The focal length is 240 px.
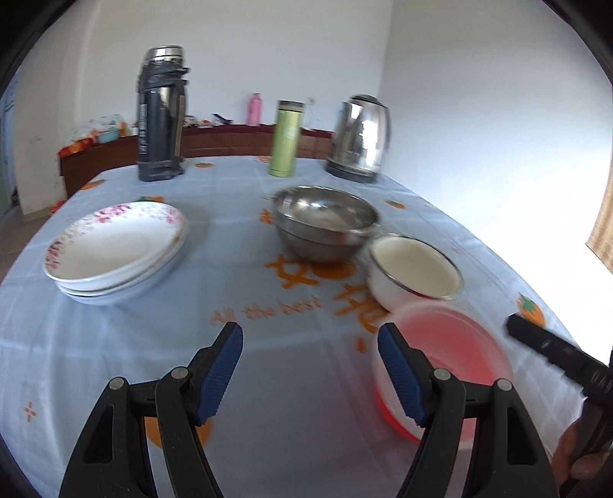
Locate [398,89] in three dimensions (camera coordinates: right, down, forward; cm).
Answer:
(95.8, -188.1, 188.1)

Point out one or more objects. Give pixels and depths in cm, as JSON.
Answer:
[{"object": "dark thermos", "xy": [161, 115], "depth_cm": 35.8}, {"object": "tablecloth", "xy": [268, 421], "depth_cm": 12.6}, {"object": "pink plastic bowl", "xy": [452, 353], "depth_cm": 16.1}, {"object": "wooden sideboard", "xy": [230, 142], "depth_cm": 186.4}, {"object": "white enamel bowl", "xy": [416, 268], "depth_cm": 25.1}]

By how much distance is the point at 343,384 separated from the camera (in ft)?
0.52

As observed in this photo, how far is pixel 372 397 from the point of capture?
0.15m

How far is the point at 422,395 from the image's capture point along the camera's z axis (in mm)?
62

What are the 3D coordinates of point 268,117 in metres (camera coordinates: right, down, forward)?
(-0.431, -1.552, 2.123)

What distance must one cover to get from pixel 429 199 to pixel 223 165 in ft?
6.04

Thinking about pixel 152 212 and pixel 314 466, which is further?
pixel 152 212

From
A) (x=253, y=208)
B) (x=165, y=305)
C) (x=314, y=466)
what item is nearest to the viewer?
(x=314, y=466)

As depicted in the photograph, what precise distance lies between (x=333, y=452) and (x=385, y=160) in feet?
8.85

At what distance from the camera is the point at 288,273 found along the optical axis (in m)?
0.25

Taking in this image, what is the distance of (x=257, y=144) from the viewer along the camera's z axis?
196.3 centimetres

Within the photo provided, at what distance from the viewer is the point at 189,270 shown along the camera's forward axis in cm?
22.8

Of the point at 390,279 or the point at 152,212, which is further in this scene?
the point at 152,212

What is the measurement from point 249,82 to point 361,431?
267.0 centimetres

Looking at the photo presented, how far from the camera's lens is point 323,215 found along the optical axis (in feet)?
0.97

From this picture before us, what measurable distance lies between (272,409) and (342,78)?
114.25 inches

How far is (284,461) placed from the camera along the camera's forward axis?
0.11m
